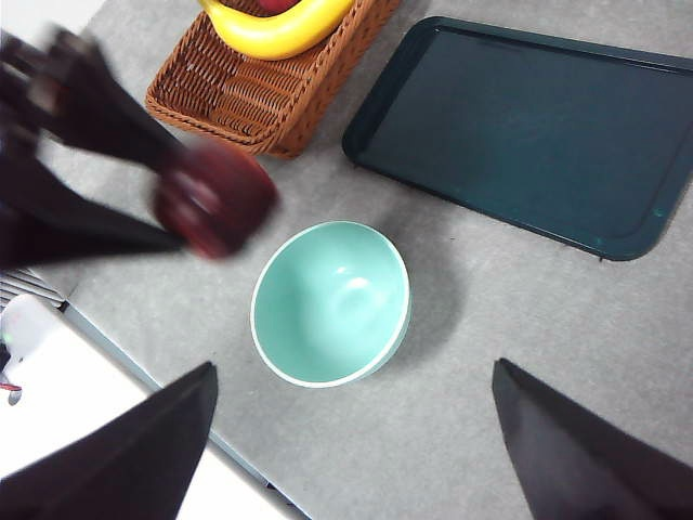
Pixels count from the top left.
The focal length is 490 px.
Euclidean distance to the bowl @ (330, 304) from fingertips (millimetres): 272
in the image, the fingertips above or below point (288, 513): above
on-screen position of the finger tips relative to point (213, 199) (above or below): below
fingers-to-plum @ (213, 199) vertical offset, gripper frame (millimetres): 22 up
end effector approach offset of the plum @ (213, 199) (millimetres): 91
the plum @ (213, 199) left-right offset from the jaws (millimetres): 58 to the left
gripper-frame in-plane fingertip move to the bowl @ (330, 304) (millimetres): 20 to the left, 106 down
